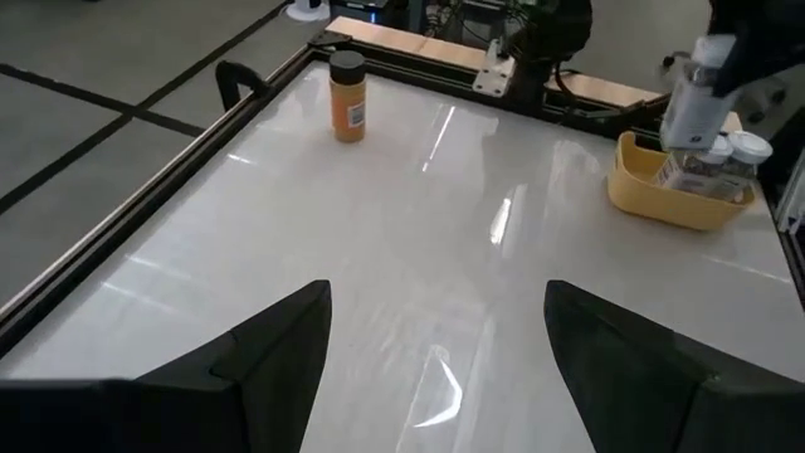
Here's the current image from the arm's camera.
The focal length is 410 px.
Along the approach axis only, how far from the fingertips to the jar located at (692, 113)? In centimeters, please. 31.9 cm
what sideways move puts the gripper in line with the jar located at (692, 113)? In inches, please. right by 10.7 in
